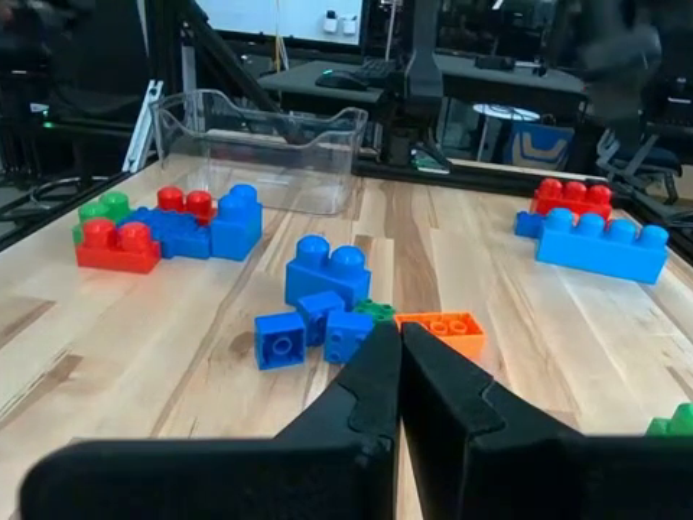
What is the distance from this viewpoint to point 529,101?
1021 millimetres

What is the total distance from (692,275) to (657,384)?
0.257 meters

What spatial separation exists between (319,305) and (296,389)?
0.205ft

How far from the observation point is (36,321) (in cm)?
34.8

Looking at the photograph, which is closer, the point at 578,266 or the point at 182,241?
the point at 182,241

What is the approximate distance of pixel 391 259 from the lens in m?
0.496

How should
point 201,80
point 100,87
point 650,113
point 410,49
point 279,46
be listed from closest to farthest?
point 410,49, point 201,80, point 650,113, point 100,87, point 279,46

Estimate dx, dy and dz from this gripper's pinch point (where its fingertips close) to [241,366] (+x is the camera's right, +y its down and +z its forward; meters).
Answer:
(-0.086, 0.056, 0.219)

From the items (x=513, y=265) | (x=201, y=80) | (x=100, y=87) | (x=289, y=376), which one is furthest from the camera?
(x=100, y=87)

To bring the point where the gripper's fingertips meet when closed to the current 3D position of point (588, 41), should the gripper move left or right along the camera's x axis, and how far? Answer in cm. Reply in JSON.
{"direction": "right", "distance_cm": 20.6}

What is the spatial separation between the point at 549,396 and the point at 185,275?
319 millimetres

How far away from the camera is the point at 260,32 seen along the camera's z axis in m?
3.082

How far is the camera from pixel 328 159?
552 millimetres

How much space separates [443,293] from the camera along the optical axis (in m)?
0.441

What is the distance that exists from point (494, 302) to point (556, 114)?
778 millimetres

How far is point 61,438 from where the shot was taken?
26.1cm

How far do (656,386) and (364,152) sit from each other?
53.8cm

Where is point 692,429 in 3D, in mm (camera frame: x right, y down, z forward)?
(200, 98, 263)

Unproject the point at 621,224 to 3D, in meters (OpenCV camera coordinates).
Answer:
(0.296, -0.038, 0.492)

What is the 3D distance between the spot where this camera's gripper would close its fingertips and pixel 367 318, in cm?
22.7

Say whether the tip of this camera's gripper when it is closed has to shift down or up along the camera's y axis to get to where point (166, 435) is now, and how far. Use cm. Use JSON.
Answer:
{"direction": "down", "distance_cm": 8.2}

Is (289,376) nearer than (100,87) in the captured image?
Yes

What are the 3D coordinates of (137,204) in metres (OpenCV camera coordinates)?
(-0.249, -0.067, 0.562)

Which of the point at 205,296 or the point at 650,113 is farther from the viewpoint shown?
the point at 650,113

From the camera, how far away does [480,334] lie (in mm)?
348

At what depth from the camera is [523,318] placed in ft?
1.362

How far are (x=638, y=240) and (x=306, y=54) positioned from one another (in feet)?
10.081
